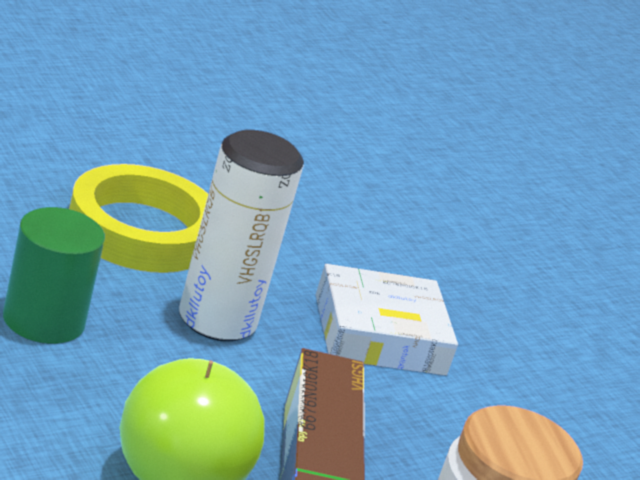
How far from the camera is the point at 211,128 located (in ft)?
4.342

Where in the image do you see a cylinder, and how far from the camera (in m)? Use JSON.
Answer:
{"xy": [53, 275], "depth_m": 0.989}

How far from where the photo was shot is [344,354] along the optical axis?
1080 mm

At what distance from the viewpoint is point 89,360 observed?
1.012m

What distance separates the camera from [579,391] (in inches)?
44.36

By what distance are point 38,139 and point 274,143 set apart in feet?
0.908

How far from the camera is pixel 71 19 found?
143.3cm

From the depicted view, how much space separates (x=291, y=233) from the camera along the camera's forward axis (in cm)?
121.1

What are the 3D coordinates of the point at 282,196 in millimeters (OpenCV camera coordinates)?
(-23, -27, 1014)

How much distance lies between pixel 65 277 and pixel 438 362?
26.2 cm

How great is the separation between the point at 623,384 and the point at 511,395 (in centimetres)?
9.8

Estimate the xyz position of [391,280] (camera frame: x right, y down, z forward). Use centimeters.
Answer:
(5.0, 2.8, 113.5)

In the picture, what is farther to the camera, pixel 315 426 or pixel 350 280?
pixel 350 280

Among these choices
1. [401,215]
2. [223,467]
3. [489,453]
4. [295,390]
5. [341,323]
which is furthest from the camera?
[401,215]

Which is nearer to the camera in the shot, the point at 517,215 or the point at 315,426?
the point at 315,426

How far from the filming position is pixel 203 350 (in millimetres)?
1053

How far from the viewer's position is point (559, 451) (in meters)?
0.828
